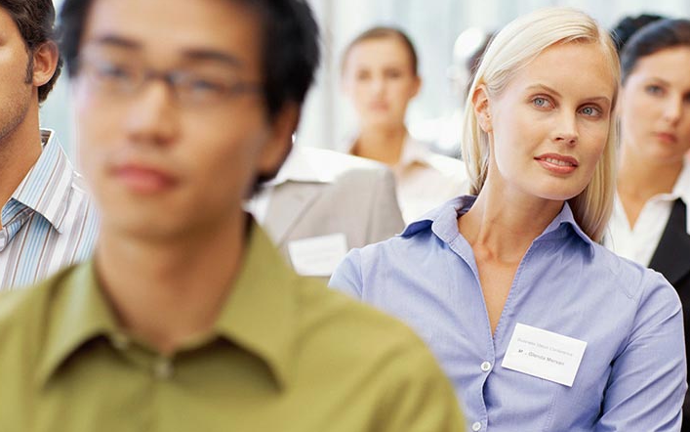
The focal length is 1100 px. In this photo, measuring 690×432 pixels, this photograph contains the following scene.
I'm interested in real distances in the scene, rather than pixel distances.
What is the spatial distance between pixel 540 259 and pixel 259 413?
1.13m

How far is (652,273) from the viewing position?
2.20 m

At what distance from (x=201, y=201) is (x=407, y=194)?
312 centimetres

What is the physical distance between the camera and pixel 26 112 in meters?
2.50

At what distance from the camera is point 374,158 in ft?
14.8

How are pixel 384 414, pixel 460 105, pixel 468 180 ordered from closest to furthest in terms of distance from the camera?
pixel 384 414 → pixel 468 180 → pixel 460 105

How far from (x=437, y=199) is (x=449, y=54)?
2.84 metres

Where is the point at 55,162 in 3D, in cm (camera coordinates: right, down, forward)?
(-65, -12, 252)

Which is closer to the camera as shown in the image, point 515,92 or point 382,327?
point 382,327

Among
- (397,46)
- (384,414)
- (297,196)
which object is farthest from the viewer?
(397,46)

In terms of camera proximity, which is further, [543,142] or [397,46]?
[397,46]

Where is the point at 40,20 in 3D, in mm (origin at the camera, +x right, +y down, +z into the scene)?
(-679, -436, 2510)

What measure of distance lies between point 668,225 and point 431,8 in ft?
12.5

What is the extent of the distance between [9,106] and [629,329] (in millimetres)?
1398

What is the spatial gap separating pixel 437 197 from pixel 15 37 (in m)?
2.04

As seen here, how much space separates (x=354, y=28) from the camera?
6047 mm

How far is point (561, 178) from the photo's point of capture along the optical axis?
2.22 m

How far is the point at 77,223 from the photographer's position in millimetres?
2450

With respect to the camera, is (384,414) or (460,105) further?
(460,105)

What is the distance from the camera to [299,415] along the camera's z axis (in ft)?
3.98

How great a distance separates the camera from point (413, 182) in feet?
14.2

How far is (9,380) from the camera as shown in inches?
48.6

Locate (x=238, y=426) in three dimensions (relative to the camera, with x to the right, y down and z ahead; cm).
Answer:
(-12, 23, 121)
